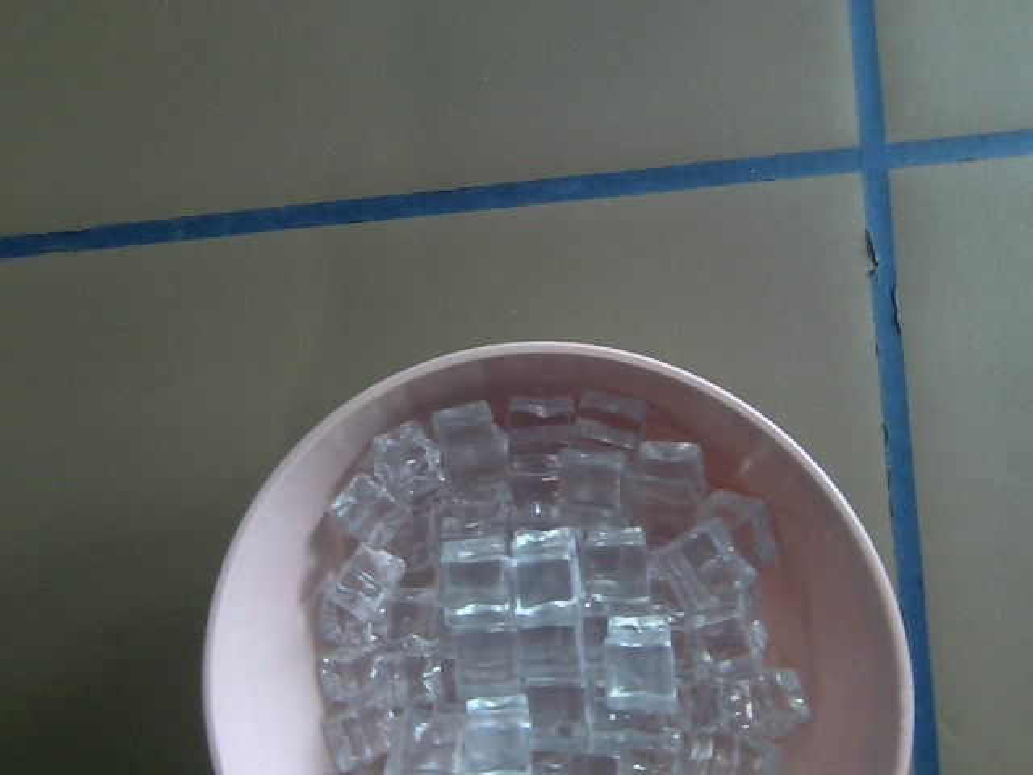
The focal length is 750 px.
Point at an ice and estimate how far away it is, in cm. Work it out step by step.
Pixel: (636, 649)
Edge pixels: (635, 617), (643, 712)
Size in pixels = sqrt((643 - 635)^2 + (712 - 617)^2) = 95 px
Real size: about 2.9 cm
Depth = focal length * real size / size in pixels = 750 * 2.9 / 95 = 22.9 cm
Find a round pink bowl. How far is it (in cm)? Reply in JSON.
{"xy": [830, 614], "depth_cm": 23.8}
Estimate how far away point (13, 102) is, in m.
0.331
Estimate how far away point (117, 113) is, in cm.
32.7
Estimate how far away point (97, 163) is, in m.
0.328
